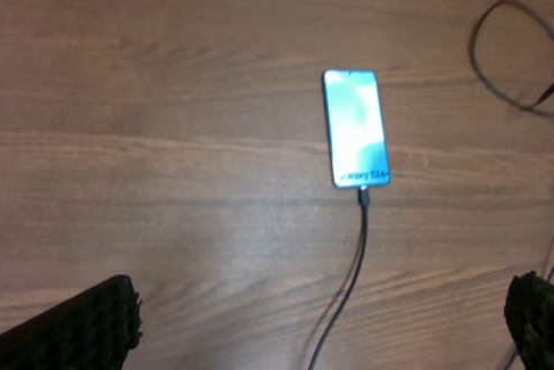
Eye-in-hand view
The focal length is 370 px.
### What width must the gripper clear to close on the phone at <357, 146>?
0.07 m

